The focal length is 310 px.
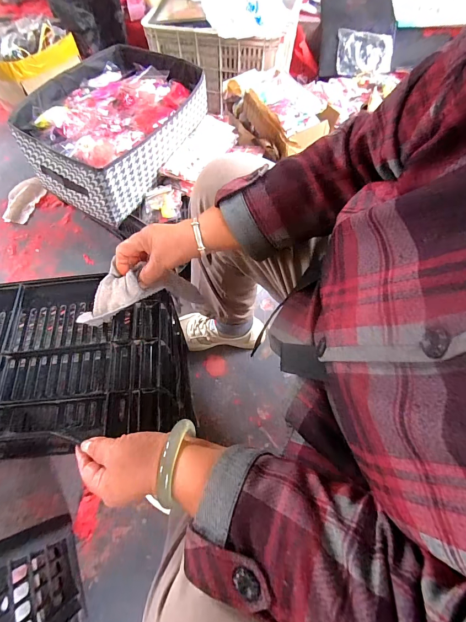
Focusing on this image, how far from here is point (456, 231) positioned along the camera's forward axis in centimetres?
17.9

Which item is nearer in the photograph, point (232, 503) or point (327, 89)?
point (232, 503)

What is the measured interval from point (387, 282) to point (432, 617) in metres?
0.17

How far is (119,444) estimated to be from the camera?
0.986ft

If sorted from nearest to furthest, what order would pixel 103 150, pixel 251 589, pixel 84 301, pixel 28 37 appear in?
1. pixel 251 589
2. pixel 84 301
3. pixel 103 150
4. pixel 28 37

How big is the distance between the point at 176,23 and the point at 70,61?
0.48 metres

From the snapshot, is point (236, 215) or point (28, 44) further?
point (28, 44)

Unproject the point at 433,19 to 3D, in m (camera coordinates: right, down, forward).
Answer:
(0.854, -1.264, 1.275)

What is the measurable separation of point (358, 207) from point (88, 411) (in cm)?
35.5

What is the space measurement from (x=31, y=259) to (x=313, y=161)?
929 millimetres

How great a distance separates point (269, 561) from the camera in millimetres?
245

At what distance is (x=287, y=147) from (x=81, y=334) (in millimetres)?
685

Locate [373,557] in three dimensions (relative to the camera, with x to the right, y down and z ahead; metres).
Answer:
(0.087, 0.153, 0.230)

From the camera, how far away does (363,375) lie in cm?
22.6

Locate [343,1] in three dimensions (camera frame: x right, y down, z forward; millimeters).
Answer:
(459, -1306, 1194)

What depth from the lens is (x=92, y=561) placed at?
24.54 inches

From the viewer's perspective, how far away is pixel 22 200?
3.232 feet

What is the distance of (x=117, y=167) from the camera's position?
0.58 metres

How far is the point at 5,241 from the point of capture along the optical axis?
0.93 meters

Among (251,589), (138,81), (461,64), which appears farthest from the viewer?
(138,81)

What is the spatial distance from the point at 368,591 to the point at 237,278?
1.375 feet

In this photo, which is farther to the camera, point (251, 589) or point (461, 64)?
point (251, 589)

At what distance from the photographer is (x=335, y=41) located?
1235 millimetres
